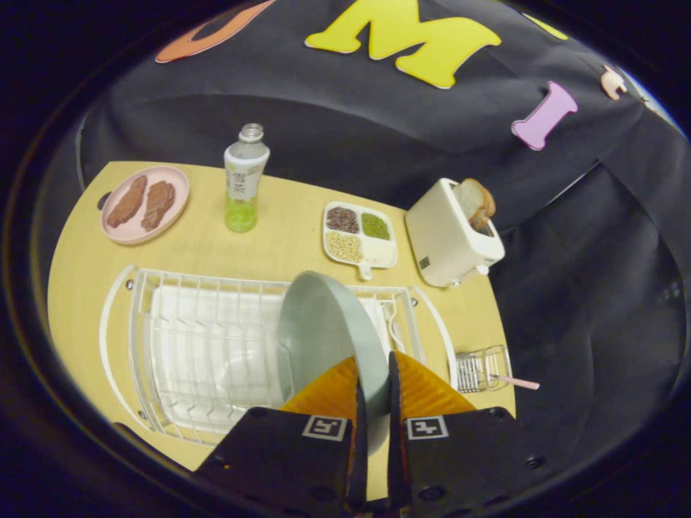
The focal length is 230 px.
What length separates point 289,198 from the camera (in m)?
0.521

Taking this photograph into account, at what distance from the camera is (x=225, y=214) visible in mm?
393

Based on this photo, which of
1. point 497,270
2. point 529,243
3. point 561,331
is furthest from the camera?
point 497,270

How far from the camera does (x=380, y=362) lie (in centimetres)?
11.0

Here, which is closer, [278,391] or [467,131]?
[278,391]

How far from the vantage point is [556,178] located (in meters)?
0.542

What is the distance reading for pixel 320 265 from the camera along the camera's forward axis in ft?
1.451

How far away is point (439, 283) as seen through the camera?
50.7 centimetres

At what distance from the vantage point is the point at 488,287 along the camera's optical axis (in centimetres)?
61.3

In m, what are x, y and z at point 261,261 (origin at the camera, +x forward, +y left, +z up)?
(0.402, 0.153, -0.004)

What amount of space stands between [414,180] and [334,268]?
1.352ft

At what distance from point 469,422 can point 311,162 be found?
2.141ft

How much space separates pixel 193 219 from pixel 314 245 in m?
0.271

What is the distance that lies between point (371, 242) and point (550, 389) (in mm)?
923

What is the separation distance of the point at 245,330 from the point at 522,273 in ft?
3.252

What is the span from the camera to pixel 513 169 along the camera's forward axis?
1.829ft

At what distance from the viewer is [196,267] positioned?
13.40 inches

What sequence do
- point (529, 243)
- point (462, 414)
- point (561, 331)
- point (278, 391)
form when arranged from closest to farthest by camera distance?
point (462, 414), point (278, 391), point (561, 331), point (529, 243)

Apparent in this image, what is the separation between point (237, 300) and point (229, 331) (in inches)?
2.30

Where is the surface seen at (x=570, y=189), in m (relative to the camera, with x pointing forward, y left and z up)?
(0.548, -0.883, 0.343)

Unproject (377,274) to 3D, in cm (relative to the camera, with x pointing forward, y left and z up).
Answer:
(48.8, -6.7, -3.8)

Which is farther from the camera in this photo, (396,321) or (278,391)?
(396,321)

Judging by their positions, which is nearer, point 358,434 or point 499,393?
point 358,434
